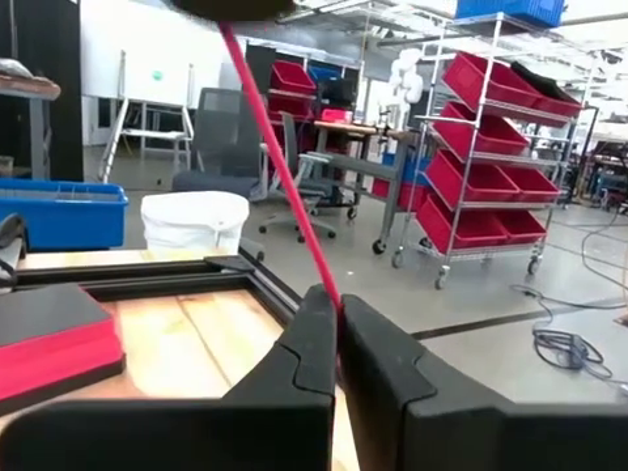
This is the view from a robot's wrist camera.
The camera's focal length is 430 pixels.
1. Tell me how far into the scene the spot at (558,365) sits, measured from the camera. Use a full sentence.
The z-distance from the camera to the spot at (558,365) is 184.2 cm.
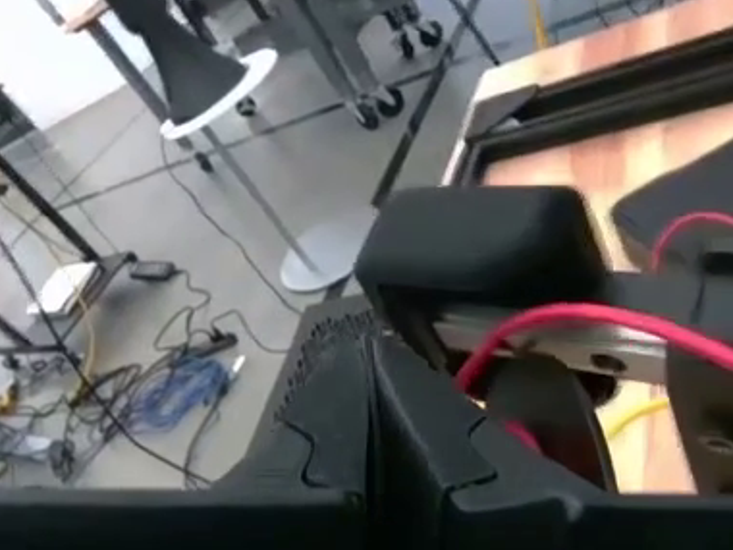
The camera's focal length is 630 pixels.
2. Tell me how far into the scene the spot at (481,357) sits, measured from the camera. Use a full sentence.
The z-distance from the camera to the spot at (481,357) is 12.2 cm.
